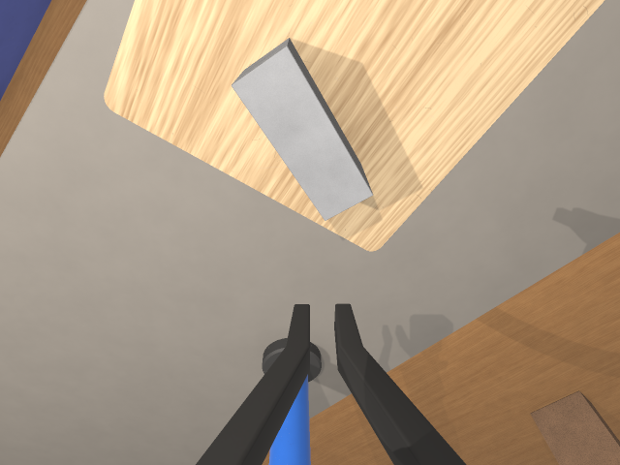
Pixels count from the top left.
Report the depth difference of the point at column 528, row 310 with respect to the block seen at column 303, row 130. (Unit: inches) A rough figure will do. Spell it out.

Forty-seven inches.

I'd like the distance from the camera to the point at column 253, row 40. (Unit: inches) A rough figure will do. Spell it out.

Thirteen inches.

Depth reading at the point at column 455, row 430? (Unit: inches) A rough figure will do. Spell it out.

Seventy-eight inches.

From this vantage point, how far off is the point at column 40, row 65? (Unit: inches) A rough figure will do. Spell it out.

Thirty-seven inches.

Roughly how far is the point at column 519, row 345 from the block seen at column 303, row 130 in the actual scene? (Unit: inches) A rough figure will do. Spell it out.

Sixty-eight inches.

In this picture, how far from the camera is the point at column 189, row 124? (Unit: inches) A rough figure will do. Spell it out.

Fourteen inches.

